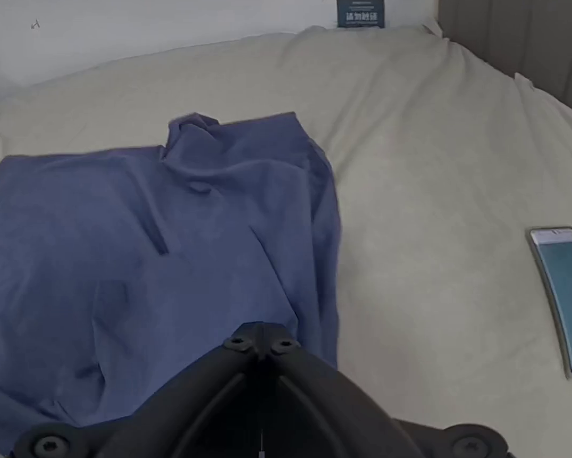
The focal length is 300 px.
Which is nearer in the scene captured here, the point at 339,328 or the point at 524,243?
the point at 339,328

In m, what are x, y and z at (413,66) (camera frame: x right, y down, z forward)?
(0.281, -0.336, 0.547)

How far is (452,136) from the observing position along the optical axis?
37.5cm

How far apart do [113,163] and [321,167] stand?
0.976ft

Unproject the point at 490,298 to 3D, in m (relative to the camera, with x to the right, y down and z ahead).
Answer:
(0.185, 0.068, 0.233)

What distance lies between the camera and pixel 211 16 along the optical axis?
857mm

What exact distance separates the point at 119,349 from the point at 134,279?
73 millimetres

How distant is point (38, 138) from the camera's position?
49.4 centimetres

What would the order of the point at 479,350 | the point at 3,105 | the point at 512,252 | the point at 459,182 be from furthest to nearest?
the point at 3,105 > the point at 459,182 > the point at 512,252 > the point at 479,350

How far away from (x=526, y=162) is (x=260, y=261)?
14.78 inches

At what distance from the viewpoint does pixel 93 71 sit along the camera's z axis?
0.81 metres

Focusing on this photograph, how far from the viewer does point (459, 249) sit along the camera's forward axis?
0.27m

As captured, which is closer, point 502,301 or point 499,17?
point 502,301

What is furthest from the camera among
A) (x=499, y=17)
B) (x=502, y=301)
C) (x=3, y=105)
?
(x=3, y=105)

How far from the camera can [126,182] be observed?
1.157 ft

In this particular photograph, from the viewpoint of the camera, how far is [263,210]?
0.29 m

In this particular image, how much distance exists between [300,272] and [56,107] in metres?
0.81

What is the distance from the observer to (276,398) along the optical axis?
0.09 m

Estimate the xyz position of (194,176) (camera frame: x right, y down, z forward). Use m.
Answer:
(-0.105, -0.060, 0.334)

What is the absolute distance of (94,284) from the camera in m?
0.27

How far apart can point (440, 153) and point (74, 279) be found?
1.511ft

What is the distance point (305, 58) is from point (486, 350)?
67.1 centimetres

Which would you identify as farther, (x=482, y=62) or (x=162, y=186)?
(x=482, y=62)
